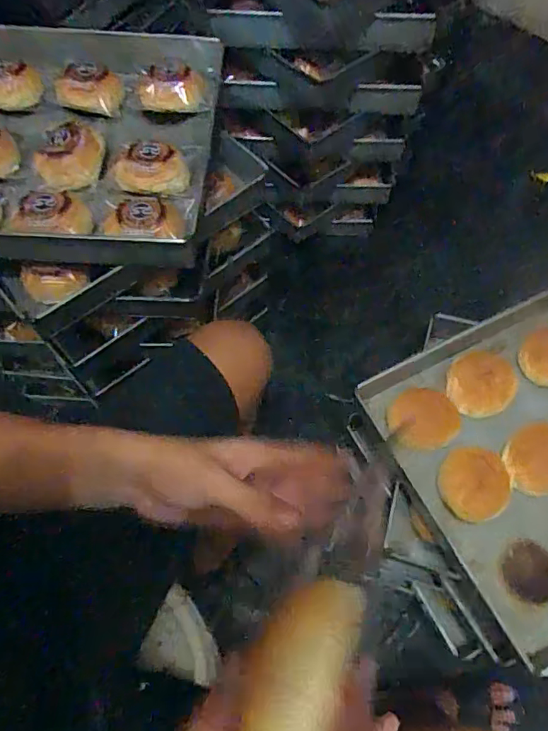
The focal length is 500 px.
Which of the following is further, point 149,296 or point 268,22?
point 268,22

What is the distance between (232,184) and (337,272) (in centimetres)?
28.2

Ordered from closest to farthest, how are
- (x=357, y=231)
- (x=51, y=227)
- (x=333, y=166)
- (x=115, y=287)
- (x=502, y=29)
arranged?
(x=51, y=227) → (x=115, y=287) → (x=502, y=29) → (x=333, y=166) → (x=357, y=231)

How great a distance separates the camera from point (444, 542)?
2.263ft

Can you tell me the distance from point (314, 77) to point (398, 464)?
27.38 inches

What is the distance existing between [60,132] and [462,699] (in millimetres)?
1032

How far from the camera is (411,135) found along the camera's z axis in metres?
1.03

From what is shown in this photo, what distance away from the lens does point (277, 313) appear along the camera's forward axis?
0.99 m

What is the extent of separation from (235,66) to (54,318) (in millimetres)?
558

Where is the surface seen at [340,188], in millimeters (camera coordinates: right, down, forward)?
(151, -397, 1137)

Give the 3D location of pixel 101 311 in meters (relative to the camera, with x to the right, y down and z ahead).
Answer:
(-0.258, -0.080, 0.760)

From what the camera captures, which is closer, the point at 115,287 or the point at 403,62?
the point at 115,287

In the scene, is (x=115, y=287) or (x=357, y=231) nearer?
(x=115, y=287)

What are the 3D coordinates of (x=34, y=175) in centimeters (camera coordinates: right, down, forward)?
(-34.0, -27.0, 72.5)

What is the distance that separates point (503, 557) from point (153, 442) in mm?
543

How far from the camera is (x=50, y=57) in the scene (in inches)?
31.99

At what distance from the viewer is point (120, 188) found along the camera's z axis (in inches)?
27.48

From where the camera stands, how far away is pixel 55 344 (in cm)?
79.3

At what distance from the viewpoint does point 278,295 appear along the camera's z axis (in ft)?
3.19

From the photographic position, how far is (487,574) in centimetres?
65.2

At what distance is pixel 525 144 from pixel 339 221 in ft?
1.37

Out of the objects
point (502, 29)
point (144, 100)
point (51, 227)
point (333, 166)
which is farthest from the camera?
point (333, 166)

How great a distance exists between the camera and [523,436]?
70.6 cm
